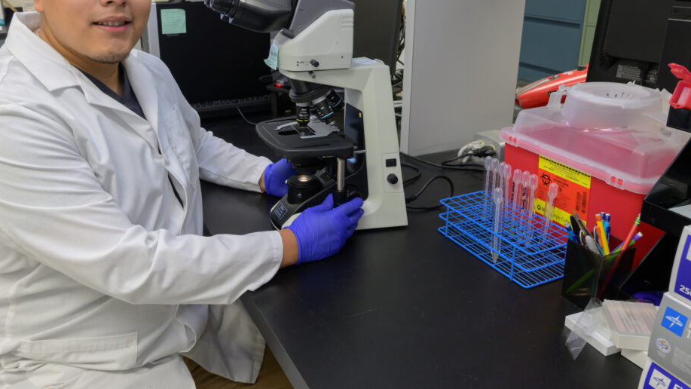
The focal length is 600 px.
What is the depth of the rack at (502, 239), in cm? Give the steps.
Edge pixels: (441, 203), (564, 267)
True size ~ 26.1 cm
Size in pixels = sqrt((564 - 441)**2 + (267 - 203)**2) = 139 px
Depth = focal length * true size / size in pixels = 600 * 26.1 / 139 = 112.7 cm
